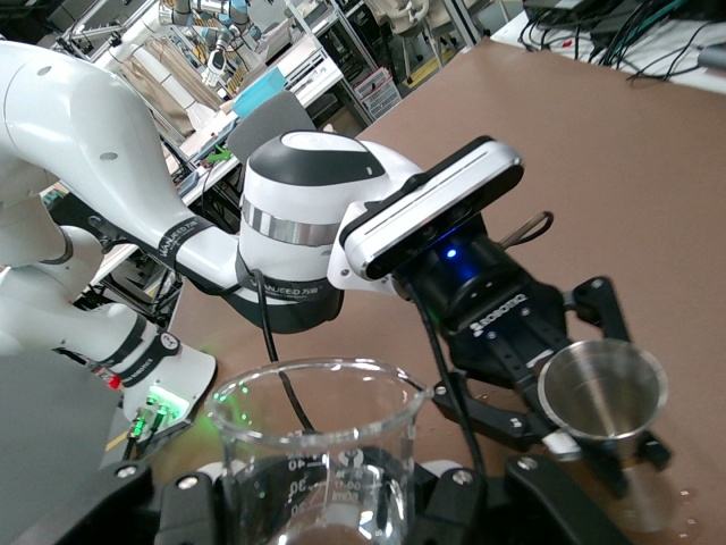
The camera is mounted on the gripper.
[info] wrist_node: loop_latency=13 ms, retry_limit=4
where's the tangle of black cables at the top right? it's on a white surface just past the edge of the brown one.
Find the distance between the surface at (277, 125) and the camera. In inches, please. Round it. 86
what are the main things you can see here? white robot arms, a glass beaker, a metal cup
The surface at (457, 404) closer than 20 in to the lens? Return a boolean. True
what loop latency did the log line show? the loop latency was 13 ms.
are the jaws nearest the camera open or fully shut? partly open
